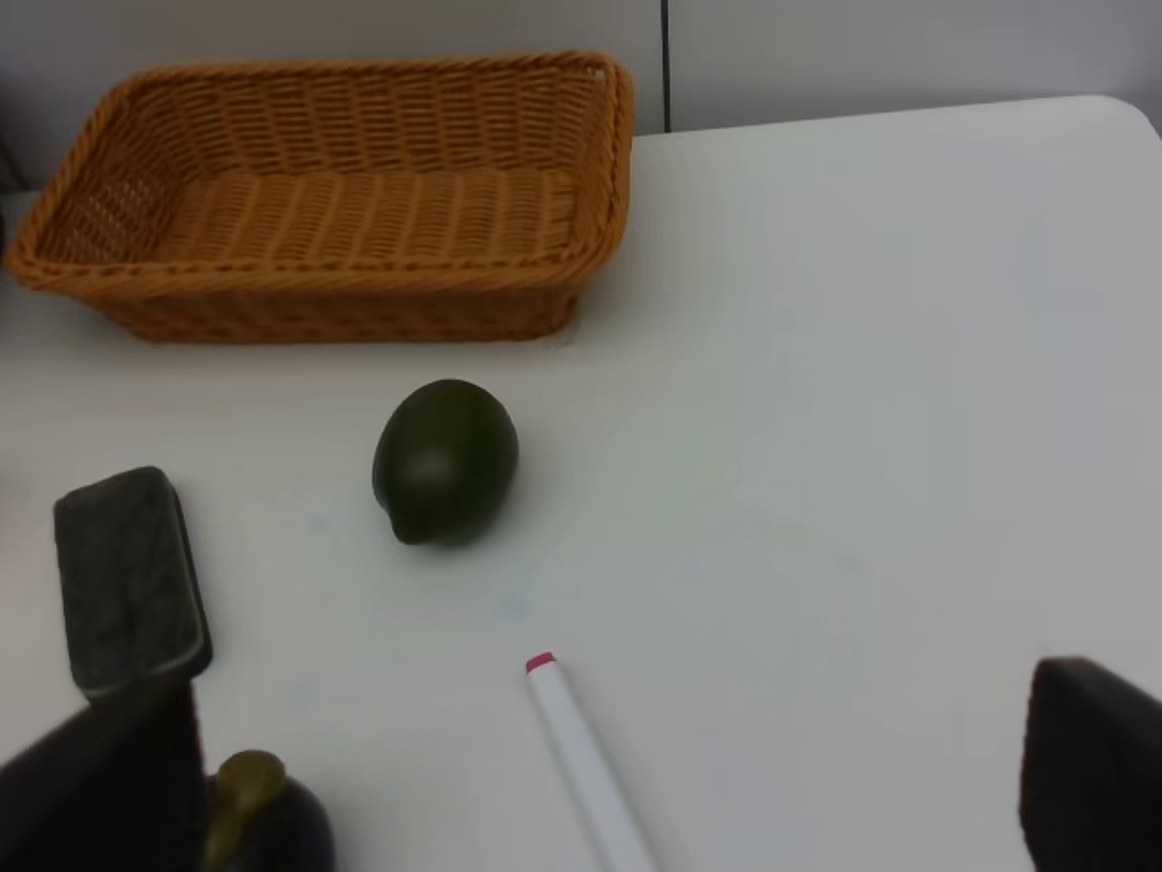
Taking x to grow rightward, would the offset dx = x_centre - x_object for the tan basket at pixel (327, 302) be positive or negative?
Positive
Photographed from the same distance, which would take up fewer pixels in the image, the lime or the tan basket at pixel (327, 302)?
The lime
